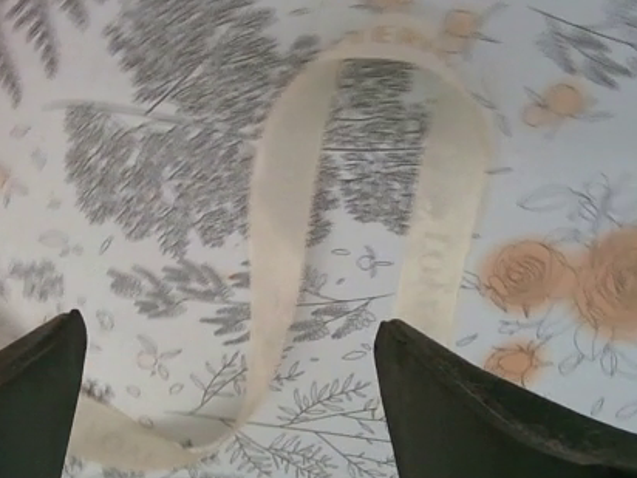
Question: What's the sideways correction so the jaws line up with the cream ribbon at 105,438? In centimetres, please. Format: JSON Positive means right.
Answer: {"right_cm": -5.5}

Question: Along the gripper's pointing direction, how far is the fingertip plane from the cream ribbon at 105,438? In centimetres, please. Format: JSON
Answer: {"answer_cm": 2.7}

